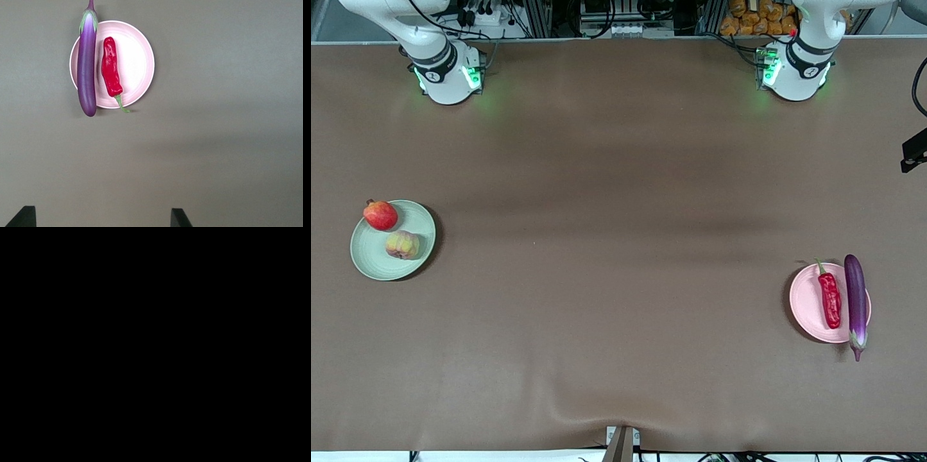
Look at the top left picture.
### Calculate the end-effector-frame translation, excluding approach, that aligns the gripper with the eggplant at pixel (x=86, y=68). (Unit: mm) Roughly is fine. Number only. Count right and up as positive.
-60, 178

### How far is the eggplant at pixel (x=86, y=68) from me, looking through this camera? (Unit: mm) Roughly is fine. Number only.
500

